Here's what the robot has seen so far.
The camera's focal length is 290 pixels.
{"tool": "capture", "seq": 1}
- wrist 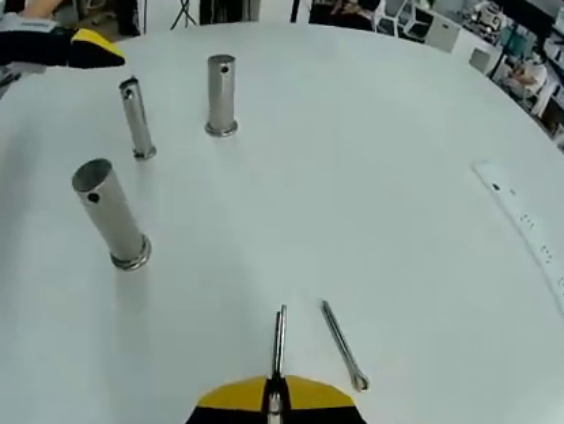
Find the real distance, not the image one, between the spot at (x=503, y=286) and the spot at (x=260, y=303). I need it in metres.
0.207
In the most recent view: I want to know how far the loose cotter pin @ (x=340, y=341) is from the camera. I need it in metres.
0.141
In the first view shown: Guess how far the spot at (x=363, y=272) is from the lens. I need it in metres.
0.173
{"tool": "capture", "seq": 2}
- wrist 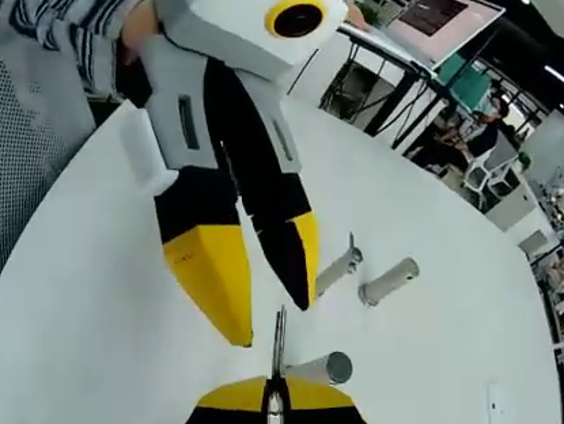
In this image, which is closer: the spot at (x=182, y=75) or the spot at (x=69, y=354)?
spot at (x=182, y=75)
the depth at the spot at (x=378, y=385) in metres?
0.215
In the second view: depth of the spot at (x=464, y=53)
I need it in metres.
1.267
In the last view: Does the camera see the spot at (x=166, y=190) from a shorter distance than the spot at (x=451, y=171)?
Yes
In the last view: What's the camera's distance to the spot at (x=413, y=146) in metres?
2.118
